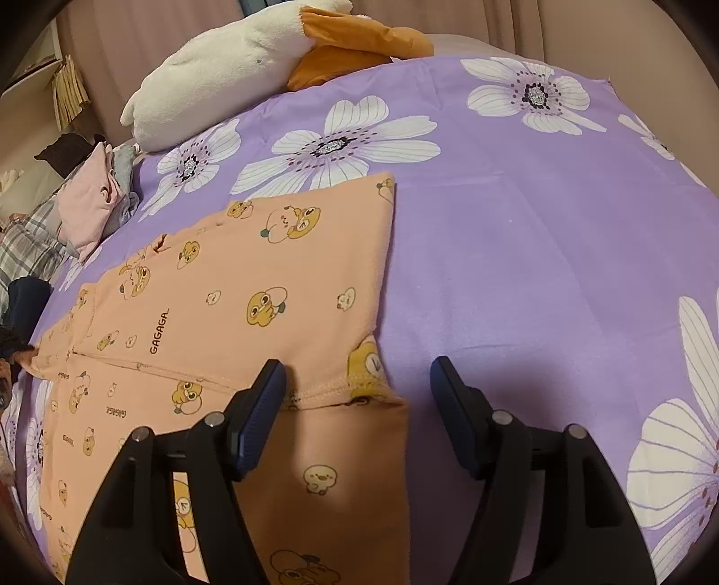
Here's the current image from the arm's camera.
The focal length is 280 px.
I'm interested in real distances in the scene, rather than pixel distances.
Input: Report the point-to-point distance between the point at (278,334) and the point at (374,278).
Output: 0.05 meters
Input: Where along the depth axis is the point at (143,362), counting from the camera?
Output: 0.13 meters
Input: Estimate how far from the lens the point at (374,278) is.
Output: 0.13 meters
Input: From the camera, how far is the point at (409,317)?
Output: 0.12 meters
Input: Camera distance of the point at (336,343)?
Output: 0.11 meters
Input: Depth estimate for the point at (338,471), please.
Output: 0.08 meters
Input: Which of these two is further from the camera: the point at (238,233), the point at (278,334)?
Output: the point at (238,233)
